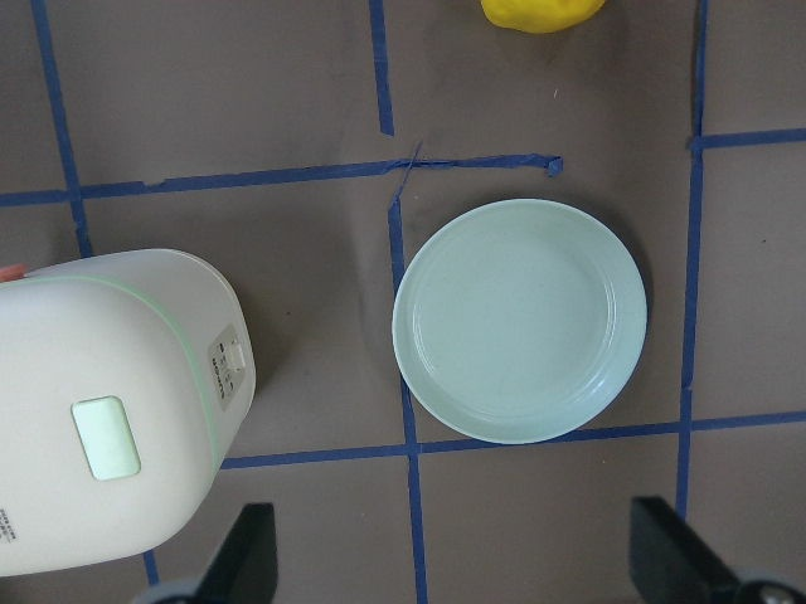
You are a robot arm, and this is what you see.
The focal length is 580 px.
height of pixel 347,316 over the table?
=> Its height is 0 millimeters.
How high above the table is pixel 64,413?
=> It's 185 millimeters up.
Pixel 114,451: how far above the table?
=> Its height is 185 millimeters.
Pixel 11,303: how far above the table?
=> It's 173 millimeters up.
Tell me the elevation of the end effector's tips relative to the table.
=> The tips are 320 millimeters up.
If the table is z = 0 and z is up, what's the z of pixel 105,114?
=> Its height is 0 millimeters.
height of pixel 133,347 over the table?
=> Its height is 176 millimeters.
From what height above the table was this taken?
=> It's 460 millimeters up.
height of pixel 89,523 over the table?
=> Its height is 185 millimeters.
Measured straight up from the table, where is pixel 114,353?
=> Its height is 180 millimeters.
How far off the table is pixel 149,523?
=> It's 181 millimeters up.
